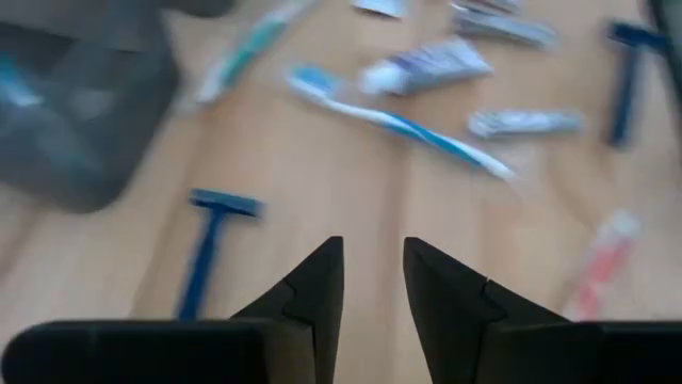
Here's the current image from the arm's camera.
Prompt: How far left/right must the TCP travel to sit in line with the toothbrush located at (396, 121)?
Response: right 2.4cm

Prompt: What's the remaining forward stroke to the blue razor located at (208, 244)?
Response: 7.6cm

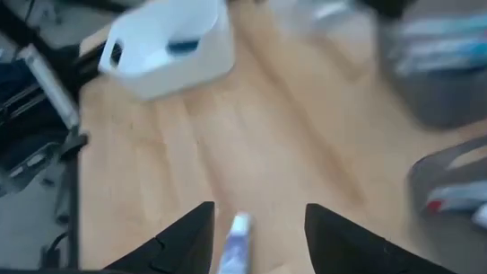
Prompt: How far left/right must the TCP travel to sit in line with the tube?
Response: left 1.9cm

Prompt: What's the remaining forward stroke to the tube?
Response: 13.5cm

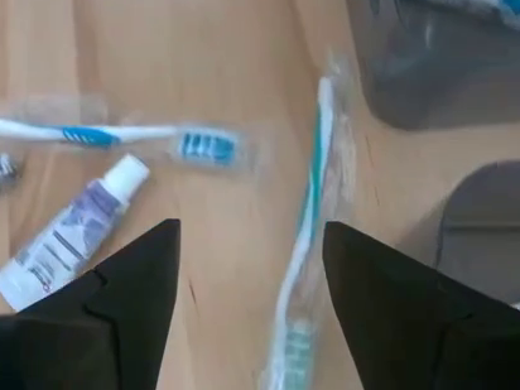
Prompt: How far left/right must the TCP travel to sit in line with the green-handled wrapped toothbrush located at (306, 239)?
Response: right 3.1cm

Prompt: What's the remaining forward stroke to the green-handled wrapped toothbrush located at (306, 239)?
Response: 7.9cm

